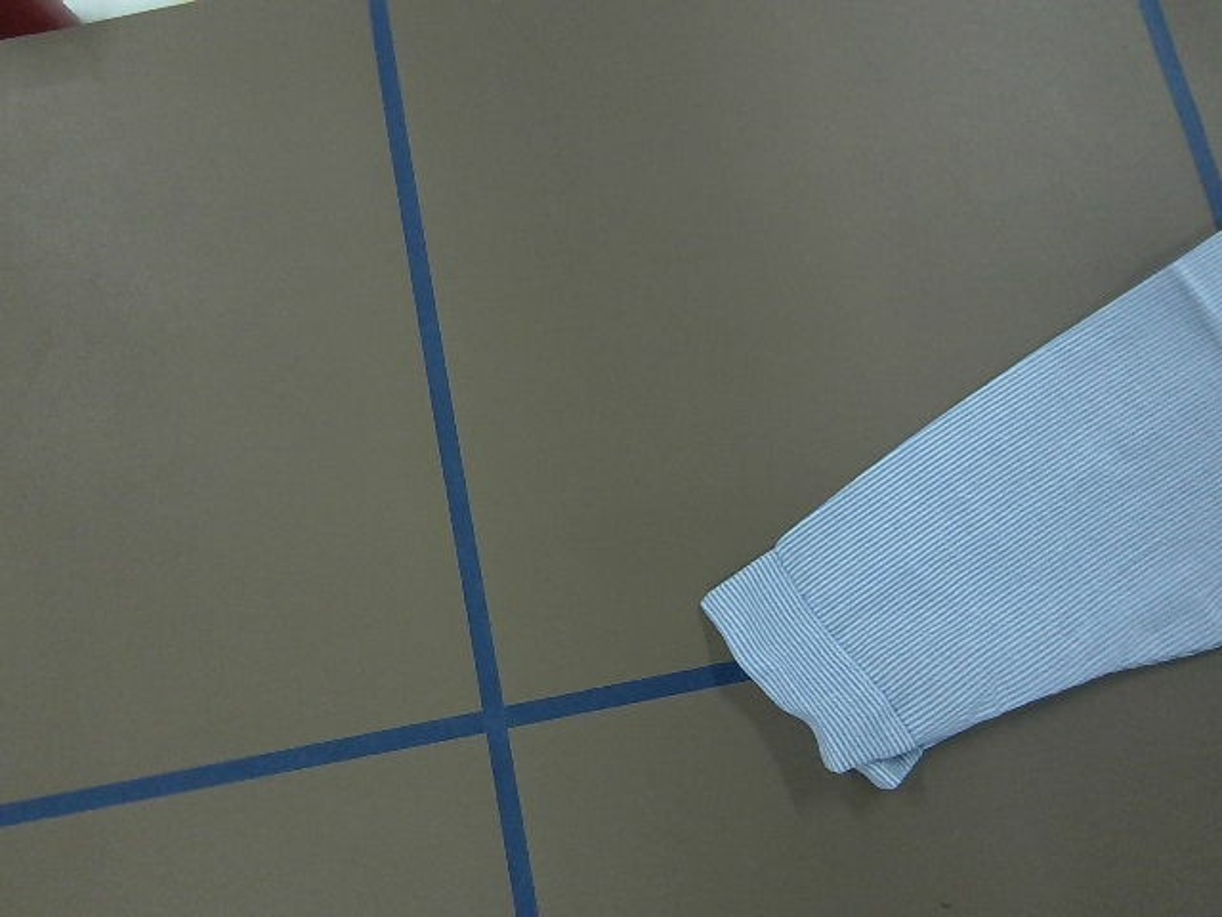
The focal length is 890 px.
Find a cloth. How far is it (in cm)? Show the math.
Pixel: (1028, 553)
Edges: (954, 408), (1122, 668)
Span in pixels = sqrt((1122 - 954)**2 + (668 - 408)**2) = 310 px
Physical span ~ 14.0 cm
Distance = focal length * physical span / span in pixels = 890 * 14.0 / 310 = 40.2 cm
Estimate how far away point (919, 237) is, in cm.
44.5
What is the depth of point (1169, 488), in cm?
42.0
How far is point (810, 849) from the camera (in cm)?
39.9
